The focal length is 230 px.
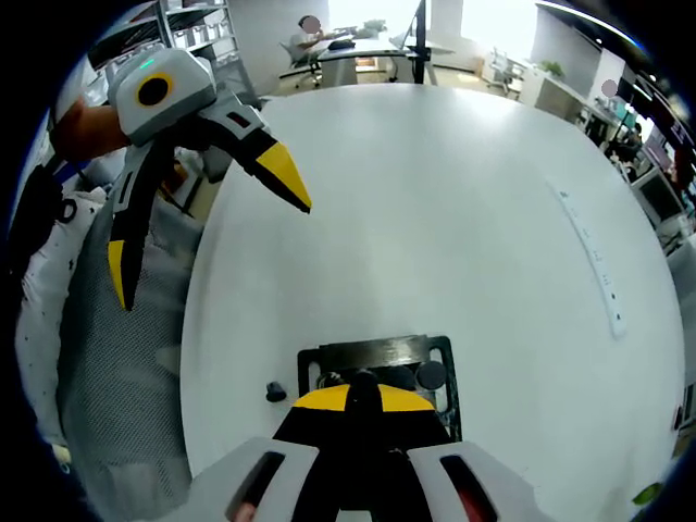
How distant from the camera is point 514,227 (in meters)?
0.251

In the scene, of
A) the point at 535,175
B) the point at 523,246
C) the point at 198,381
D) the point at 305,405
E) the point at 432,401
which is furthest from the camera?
the point at 535,175

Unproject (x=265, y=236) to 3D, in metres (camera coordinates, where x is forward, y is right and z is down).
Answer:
(0.265, -0.114, -0.050)

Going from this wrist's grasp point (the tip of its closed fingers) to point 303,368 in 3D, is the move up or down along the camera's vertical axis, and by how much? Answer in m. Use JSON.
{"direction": "down", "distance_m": 0.020}

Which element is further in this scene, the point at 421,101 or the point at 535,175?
the point at 421,101

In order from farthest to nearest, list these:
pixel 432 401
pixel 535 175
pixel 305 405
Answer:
pixel 535 175
pixel 432 401
pixel 305 405

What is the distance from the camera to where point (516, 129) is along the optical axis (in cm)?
37.4

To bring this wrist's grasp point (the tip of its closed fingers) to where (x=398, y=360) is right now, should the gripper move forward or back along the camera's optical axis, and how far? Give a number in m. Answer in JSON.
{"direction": "forward", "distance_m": 0.029}

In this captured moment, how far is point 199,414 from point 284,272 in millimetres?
195

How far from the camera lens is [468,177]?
0.957 ft

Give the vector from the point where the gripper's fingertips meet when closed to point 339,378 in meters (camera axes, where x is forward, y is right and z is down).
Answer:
(0.024, -0.017, 0.009)

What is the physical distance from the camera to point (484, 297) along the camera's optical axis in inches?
8.48

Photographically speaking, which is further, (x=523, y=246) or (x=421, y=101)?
(x=421, y=101)

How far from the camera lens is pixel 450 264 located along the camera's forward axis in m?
0.233

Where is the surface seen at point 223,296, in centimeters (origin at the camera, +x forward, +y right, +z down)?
(23.5, -15.7, 2.2)

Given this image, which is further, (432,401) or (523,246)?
(523,246)

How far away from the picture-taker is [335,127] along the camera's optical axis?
0.369 meters

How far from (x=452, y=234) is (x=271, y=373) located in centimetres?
24.6

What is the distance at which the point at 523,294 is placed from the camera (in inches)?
8.37

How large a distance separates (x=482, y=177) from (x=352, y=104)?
0.337m

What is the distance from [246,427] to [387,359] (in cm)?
16.0

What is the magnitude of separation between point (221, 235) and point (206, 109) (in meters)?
0.192

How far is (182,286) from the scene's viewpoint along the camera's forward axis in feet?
0.833

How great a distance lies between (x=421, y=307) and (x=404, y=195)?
148 mm

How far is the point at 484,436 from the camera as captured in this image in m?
0.156

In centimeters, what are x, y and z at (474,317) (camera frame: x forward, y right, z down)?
(20.8, 11.5, 3.9)

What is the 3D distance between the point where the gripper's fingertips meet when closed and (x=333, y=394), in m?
0.037
